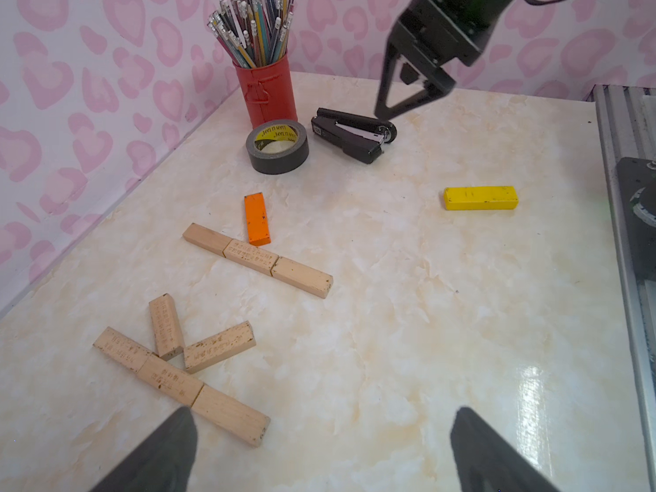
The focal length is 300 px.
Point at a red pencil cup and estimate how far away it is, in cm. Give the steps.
Location: (266, 93)
Edge pixels: (244, 98), (292, 88)
Span in pixels = √((292 − 244)² + (98 − 88)²) = 49 px
Real span ≈ 8.4 cm
Depth = focal length × real span / span in pixels = 300 × 8.4 / 49 = 51.4 cm
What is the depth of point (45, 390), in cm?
33.2
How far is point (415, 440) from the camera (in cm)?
26.9
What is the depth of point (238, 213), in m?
0.457
